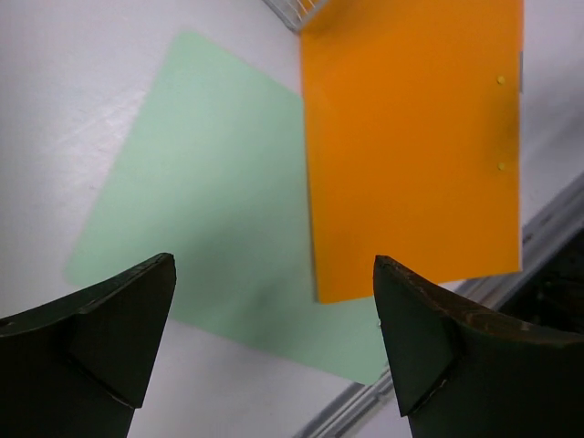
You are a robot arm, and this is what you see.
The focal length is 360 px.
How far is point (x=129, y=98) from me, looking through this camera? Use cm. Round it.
27
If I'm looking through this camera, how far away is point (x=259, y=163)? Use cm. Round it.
31
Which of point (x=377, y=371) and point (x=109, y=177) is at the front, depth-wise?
point (x=109, y=177)
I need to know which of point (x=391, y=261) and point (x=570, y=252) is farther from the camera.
point (x=570, y=252)
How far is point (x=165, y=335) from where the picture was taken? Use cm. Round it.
30
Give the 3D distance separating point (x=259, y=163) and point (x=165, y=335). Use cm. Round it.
17
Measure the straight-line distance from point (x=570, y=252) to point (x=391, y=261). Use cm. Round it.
41
